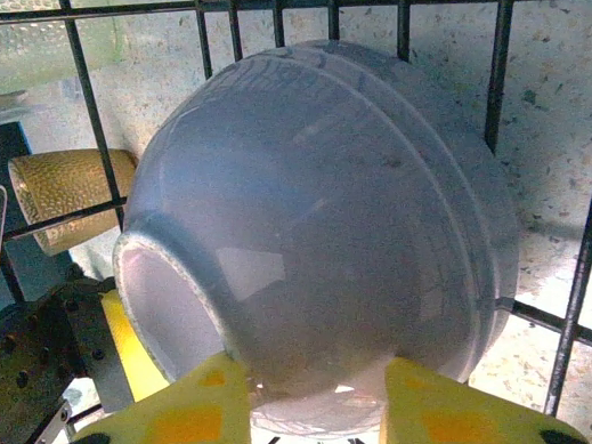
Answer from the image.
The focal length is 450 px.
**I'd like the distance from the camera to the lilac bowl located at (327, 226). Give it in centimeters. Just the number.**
8.8

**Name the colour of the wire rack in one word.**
Black

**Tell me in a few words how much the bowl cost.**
Can't tell from the photo.

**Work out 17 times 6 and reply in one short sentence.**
17 times 6 is 102.

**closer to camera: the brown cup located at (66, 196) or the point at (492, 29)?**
point at (492, 29)

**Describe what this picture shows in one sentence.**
A glossy greyish-lilac bowl lies tipped on its side by a black wire rack, with yellow gripper fingers in front of it and a textured brown cup-like object to the left.

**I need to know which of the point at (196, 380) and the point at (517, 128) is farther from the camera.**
point at (517, 128)

